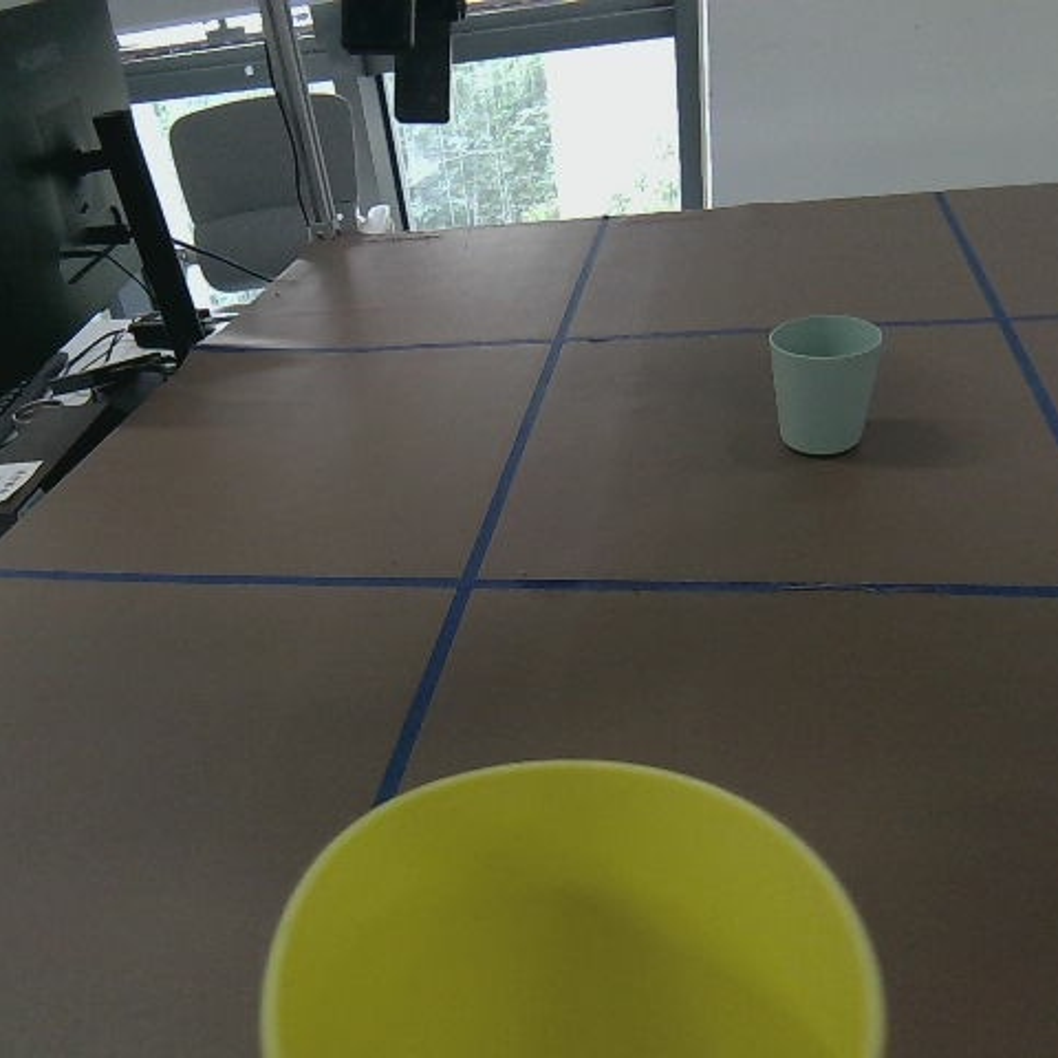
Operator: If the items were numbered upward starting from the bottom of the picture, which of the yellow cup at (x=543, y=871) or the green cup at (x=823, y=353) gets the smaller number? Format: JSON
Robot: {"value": "the yellow cup"}
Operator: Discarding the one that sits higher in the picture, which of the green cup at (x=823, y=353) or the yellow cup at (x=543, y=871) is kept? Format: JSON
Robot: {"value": "the yellow cup"}
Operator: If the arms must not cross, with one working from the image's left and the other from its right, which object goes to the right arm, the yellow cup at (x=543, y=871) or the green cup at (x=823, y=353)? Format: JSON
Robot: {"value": "the green cup"}
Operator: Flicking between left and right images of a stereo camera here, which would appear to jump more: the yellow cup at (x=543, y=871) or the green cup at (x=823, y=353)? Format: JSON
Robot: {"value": "the yellow cup"}
